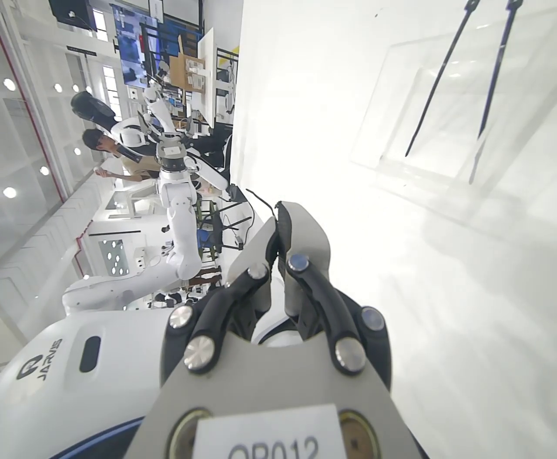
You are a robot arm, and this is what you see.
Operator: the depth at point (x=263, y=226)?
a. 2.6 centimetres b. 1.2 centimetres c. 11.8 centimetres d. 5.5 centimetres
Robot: c.
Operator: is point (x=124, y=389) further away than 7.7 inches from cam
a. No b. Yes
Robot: b.
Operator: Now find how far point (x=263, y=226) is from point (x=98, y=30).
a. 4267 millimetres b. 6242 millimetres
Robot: b.
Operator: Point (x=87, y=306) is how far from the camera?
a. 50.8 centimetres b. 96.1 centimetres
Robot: a.
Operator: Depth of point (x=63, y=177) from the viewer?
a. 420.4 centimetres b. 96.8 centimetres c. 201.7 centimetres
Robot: a.
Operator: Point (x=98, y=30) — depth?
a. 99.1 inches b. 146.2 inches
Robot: b.
